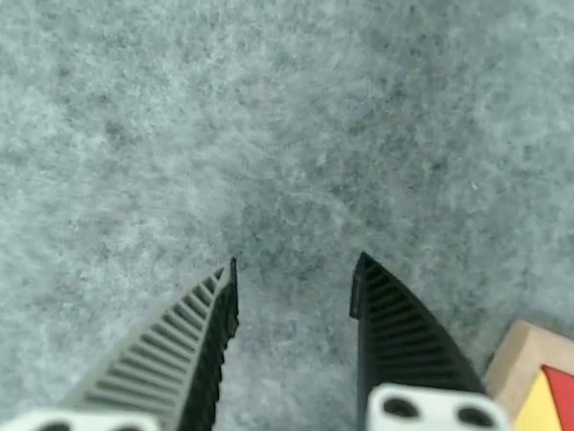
Depth to the point at (457, 408), please. Measure in millimeters. Format: JSON
Answer: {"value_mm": 75}
Determine whether the point at (346, 238) is positioned at a distance of less than 60 millimeters from the camera. Format: JSON
Answer: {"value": false}
320 millimeters: is the point at (310, 427) farther than that from the camera? Format: JSON
Answer: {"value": false}
depth of the point at (11, 186)
Measure in millimeters. Format: JSON
Answer: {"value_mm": 120}
Does the point at (133, 50) or the point at (178, 352) sit farther from the camera? Format: JSON
Answer: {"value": "point at (133, 50)"}
From this vantage point, how far off is the point at (311, 75) (millimeters)? Format: JSON
Answer: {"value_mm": 127}
